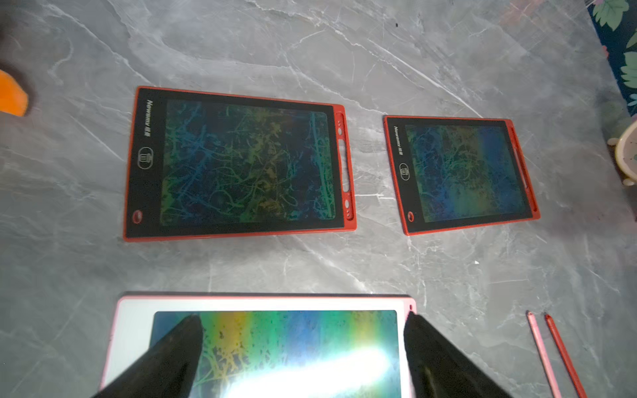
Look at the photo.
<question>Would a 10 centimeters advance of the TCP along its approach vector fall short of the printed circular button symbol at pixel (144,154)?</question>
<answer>yes</answer>
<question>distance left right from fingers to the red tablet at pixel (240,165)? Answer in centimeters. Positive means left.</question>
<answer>+7.5</answer>
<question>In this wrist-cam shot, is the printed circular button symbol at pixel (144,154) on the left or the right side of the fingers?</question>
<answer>left</answer>
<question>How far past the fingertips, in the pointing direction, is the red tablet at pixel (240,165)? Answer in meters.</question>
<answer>0.159</answer>
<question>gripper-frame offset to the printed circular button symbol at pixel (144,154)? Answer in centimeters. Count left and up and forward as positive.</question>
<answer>(+15.9, +2.8, +14.5)</answer>
